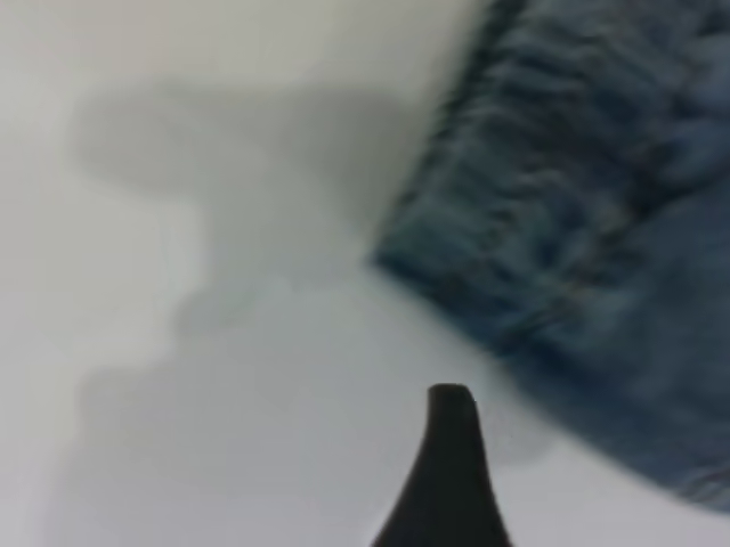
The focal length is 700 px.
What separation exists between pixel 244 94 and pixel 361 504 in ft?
0.391

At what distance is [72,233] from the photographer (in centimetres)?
18.0

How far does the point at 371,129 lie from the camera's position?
19.3 cm

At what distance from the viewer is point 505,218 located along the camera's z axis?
0.659 feet

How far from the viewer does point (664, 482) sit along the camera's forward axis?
0.214 m

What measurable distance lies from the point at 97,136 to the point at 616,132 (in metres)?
0.144

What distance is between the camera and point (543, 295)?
0.204m

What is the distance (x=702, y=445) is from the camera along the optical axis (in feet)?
0.670

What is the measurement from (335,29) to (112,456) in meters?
0.129

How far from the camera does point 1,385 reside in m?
0.180

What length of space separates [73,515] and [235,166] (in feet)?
0.334

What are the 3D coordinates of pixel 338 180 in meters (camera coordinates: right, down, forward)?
(-0.009, -0.028, 0.193)

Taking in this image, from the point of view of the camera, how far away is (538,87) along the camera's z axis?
0.201m

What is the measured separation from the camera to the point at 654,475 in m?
0.213

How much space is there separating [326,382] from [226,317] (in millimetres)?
33

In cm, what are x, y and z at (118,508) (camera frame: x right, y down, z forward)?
(-6.8, 6.1, 18.8)

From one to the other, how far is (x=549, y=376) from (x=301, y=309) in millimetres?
76

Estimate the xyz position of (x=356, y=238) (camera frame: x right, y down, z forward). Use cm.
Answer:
(-0.5, -1.2, 19.5)
